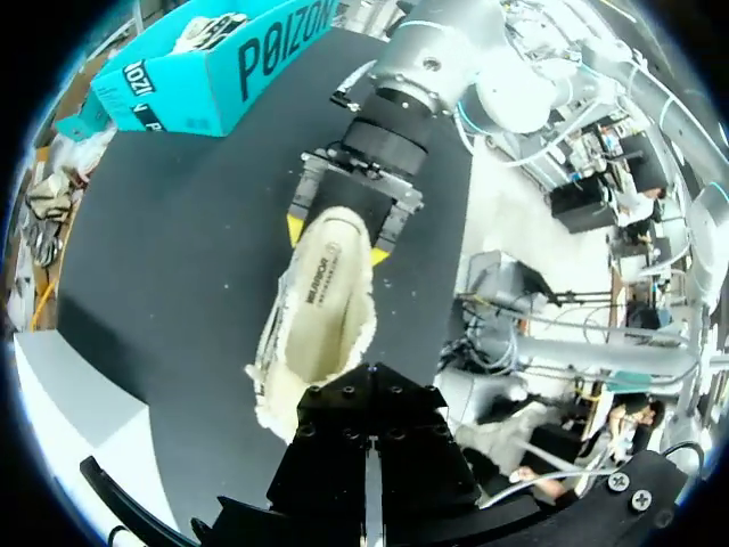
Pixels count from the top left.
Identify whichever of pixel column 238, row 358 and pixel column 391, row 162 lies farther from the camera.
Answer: pixel column 238, row 358
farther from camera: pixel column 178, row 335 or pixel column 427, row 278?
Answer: pixel column 427, row 278
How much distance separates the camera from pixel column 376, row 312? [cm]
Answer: 29.7
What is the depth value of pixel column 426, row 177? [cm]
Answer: 33.8
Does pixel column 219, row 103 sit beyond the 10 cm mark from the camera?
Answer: yes
